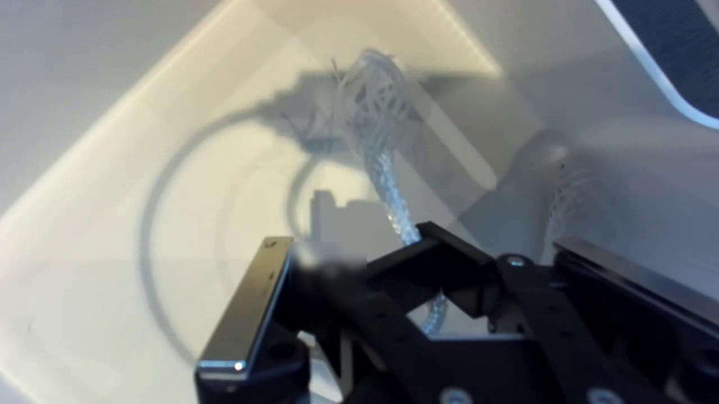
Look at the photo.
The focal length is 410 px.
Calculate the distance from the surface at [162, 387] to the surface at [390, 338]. 23.1 cm
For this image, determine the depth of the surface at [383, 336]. 8.7 cm
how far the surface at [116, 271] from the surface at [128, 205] 4.1 cm
